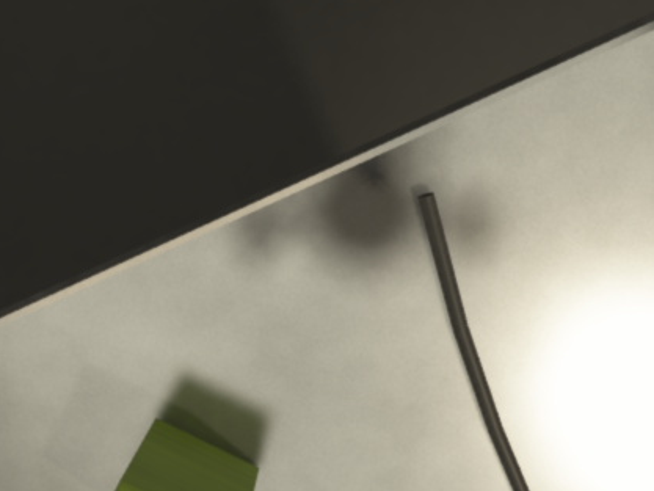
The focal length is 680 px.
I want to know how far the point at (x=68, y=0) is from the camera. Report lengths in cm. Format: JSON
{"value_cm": 104.2}
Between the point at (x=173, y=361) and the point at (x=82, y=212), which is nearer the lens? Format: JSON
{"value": "point at (x=173, y=361)"}
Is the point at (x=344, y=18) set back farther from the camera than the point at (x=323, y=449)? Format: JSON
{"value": true}
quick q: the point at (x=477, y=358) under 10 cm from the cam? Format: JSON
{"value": false}
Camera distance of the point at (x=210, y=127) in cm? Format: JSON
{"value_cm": 108.0}
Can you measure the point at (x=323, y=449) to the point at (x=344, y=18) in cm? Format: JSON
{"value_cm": 91.6}
